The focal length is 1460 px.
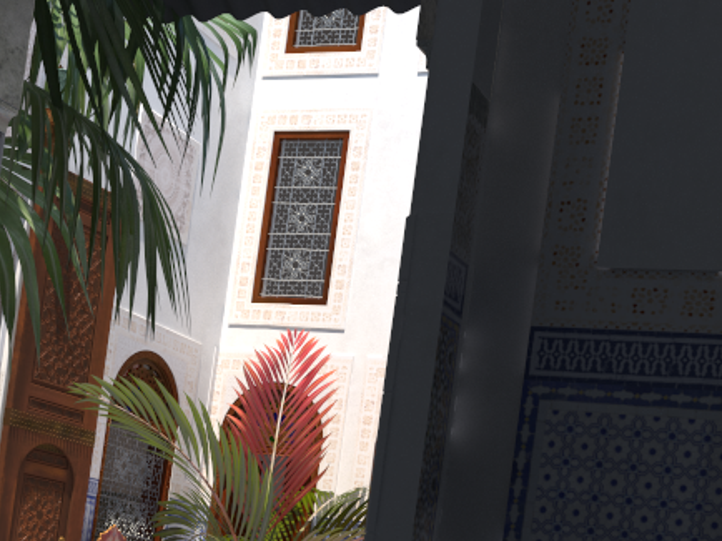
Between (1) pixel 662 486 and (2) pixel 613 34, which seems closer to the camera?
(1) pixel 662 486

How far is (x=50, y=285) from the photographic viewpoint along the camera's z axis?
6.90 meters

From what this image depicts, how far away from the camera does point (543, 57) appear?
9.04 ft

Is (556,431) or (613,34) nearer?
(556,431)

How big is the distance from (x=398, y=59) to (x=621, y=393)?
19.8ft

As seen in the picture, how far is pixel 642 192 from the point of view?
8.47ft

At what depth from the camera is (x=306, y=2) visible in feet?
12.6

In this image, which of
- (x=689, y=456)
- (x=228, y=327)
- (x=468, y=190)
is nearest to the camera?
(x=689, y=456)

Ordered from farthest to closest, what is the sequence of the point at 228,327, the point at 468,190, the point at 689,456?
1. the point at 228,327
2. the point at 468,190
3. the point at 689,456

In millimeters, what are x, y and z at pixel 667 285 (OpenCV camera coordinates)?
(524, 24, 2522)

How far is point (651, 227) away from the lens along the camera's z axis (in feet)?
8.39

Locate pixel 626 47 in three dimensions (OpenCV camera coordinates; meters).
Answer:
(0.47, -0.38, 2.67)

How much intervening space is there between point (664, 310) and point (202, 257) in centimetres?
587

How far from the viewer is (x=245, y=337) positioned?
8319mm

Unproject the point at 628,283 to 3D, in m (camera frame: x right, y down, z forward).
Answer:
(0.46, 0.02, 2.55)

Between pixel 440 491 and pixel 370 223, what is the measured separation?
5614 millimetres

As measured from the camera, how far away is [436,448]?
258 cm

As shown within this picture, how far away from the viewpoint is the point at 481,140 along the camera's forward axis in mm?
2732

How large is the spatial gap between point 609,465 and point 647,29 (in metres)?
0.76

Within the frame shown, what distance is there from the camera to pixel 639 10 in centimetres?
268

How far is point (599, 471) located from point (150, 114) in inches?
66.5

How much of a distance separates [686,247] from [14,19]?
1.50 metres

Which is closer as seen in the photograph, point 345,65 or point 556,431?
point 556,431
